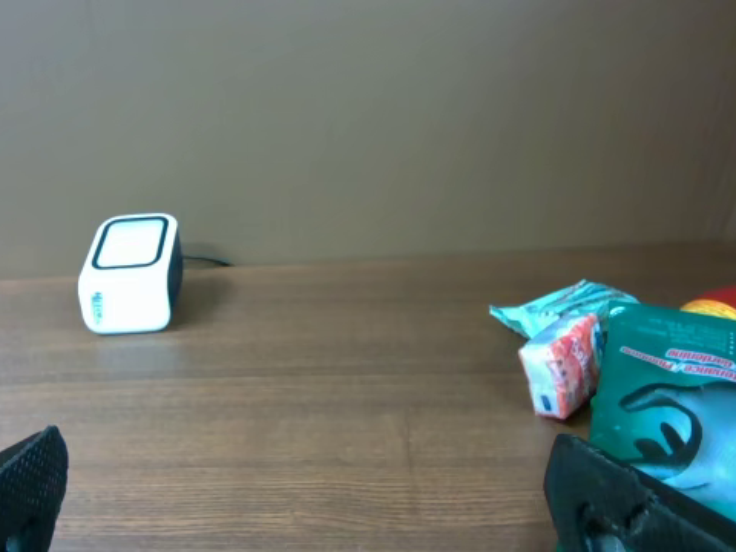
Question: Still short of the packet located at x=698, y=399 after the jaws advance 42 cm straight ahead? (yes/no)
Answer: No

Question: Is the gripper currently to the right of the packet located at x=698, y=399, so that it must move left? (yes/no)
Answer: No

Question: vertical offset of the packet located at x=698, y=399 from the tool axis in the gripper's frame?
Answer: 12.7 cm down

